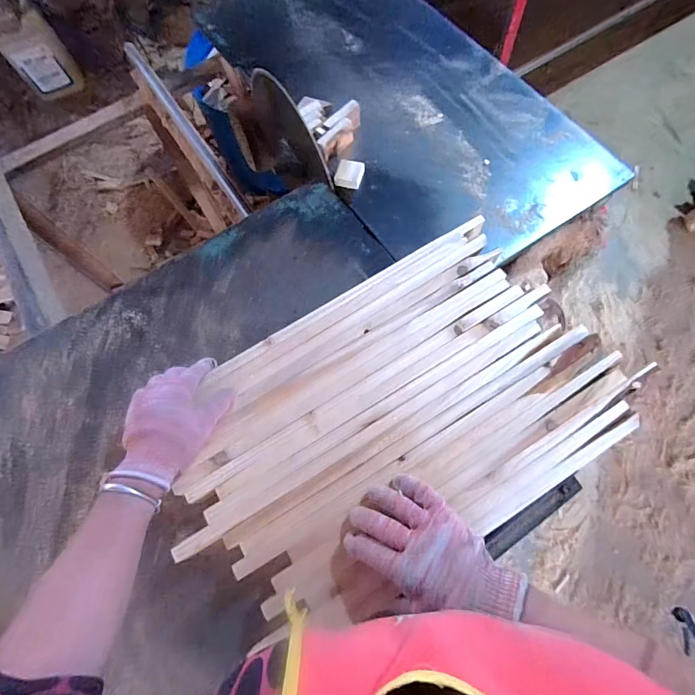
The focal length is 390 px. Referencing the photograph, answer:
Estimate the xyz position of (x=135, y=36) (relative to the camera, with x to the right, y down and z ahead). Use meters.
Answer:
(-0.968, -1.421, 1.766)

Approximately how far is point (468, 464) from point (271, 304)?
1.145ft

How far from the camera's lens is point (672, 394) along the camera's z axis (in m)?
1.41

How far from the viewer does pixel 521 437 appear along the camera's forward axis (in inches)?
18.33

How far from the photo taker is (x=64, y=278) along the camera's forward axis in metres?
1.64

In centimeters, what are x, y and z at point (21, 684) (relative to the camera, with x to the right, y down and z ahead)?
(-22.7, 23.5, 26.9)

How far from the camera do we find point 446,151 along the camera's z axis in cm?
67.5

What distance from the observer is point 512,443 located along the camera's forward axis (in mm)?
464

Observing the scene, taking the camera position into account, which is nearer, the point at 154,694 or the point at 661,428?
the point at 154,694

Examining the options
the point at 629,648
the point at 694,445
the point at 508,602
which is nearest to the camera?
the point at 629,648

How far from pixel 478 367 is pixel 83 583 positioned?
463 millimetres

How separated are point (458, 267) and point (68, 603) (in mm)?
551

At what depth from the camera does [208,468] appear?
462mm

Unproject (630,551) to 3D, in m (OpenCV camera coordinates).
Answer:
(0.898, 0.646, 1.225)

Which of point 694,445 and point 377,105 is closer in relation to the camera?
point 377,105

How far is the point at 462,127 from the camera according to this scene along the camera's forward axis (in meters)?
0.70

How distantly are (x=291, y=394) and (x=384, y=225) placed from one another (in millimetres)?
317

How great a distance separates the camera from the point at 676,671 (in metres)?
0.29

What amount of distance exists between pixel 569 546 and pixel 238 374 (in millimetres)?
1264

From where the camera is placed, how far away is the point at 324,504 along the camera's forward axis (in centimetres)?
44.9

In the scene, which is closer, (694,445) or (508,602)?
(508,602)

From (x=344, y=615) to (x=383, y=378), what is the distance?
0.26 meters

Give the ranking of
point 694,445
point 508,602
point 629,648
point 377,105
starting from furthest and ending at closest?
1. point 694,445
2. point 377,105
3. point 508,602
4. point 629,648
